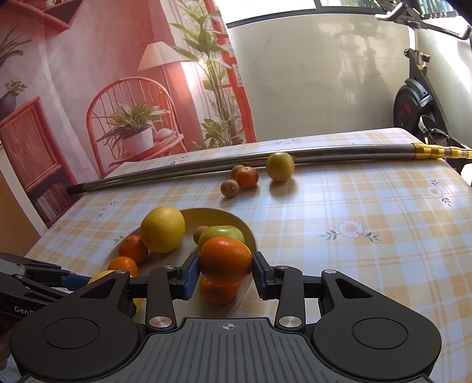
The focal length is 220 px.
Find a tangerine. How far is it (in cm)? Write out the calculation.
Location: (246, 176)
Endpoints: (234, 177), (258, 177)
Apparent size = 258 - 234 = 24 px
Physical size: about 3.8 cm
Depth = focal length * physical size / apparent size = 220 * 3.8 / 24 = 34.8 cm
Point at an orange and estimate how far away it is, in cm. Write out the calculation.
Location: (225, 261)
Endpoints: (225, 237), (225, 284)
Apparent size = 284 - 237 = 47 px
Physical size: about 2.8 cm
Depth = focal length * physical size / apparent size = 220 * 2.8 / 47 = 13.1 cm
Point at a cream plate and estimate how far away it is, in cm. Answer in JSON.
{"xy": [195, 307], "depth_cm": 19.0}
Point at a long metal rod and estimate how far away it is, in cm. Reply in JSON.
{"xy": [387, 152], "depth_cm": 29.5}
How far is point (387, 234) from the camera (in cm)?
19.4
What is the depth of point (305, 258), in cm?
21.0
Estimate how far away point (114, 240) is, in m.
0.328
